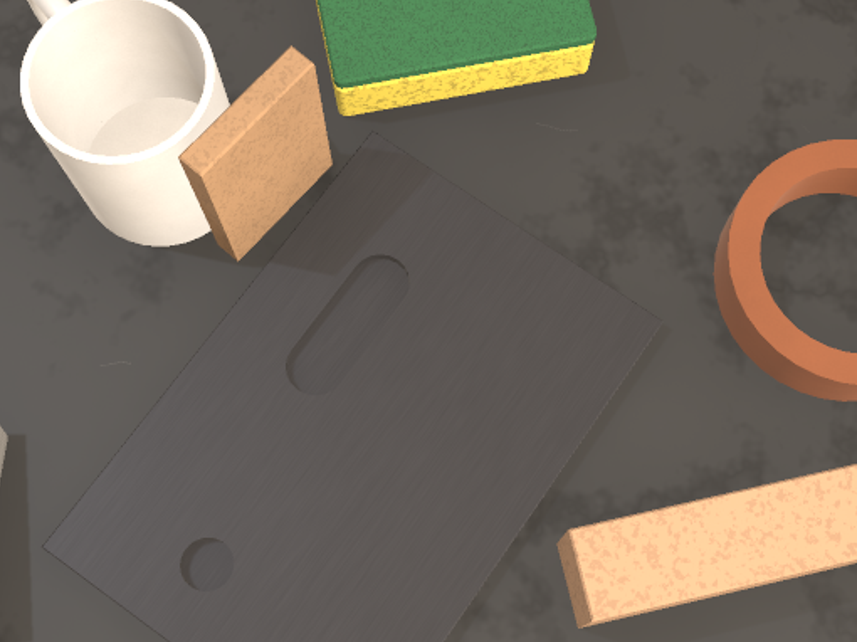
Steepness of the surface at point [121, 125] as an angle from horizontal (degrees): 1
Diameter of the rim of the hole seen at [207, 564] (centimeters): 2.0
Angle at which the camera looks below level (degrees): 72
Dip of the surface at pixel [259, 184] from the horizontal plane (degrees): 90
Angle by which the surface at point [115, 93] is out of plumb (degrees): 0
